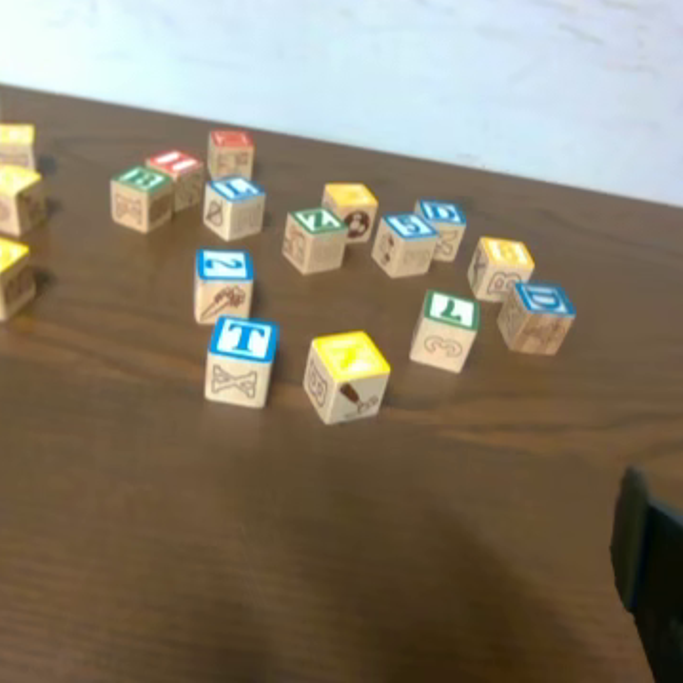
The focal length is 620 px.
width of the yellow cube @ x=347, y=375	4 centimeters.
